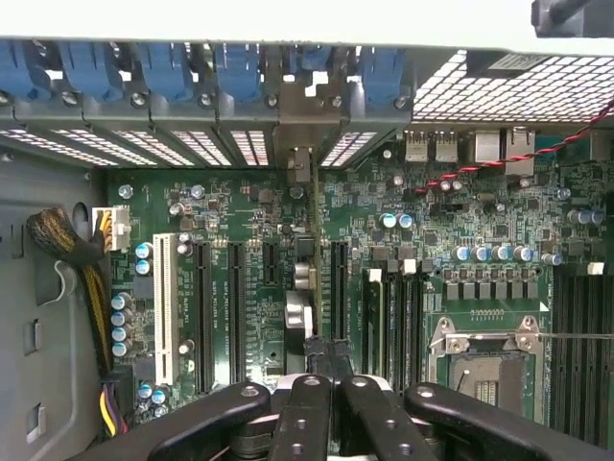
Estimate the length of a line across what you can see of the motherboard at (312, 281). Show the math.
Actual size ≈ 27.8 cm
Endpoints: (111, 281), (560, 283)
Apparent size = √((560 - 111)² + (283 - 281)²) = 449 px
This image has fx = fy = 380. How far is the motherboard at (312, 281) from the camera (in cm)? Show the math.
Depth = focal length · actual size / apparent size = 380 · 27.8 / 449 = 23.5 cm
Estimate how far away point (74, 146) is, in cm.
15.5
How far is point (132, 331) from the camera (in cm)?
22.2
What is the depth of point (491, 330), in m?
0.24
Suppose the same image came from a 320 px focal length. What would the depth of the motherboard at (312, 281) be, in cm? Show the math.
Depth = focal length · actual size / apparent size = 320 · 27.8 / 449 = 19.8 cm
